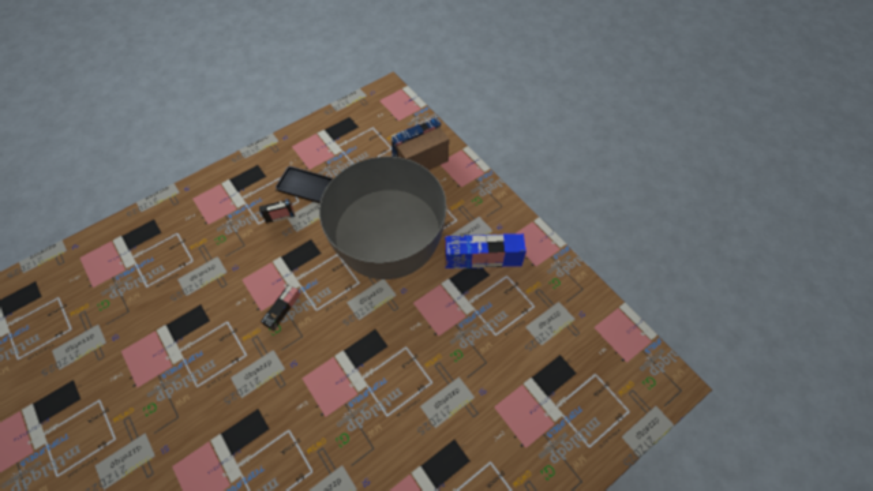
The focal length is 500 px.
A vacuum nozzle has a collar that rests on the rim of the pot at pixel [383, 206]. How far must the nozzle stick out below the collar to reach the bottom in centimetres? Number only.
9
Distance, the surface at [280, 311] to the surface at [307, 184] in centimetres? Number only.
28
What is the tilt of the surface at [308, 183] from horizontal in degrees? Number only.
1
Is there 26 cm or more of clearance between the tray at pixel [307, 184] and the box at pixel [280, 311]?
nope
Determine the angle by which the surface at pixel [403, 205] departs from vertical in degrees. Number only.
90
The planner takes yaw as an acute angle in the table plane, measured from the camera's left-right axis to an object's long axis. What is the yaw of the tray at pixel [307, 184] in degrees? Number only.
19
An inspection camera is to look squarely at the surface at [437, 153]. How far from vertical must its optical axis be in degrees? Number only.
89
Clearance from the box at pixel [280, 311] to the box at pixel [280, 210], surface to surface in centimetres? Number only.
15
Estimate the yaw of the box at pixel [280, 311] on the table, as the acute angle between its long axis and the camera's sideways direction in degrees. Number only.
62
